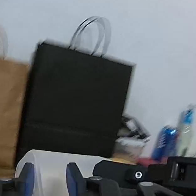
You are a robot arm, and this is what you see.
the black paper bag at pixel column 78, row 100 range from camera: 56.9 centimeters
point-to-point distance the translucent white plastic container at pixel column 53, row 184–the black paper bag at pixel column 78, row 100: 43.5 centimeters
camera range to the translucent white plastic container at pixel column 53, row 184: 13.8 centimeters
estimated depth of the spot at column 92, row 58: 57.0 centimeters
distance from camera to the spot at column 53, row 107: 54.8 centimeters
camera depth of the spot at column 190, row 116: 82.4 centimeters
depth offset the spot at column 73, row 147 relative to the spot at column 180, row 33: -21.5 centimeters
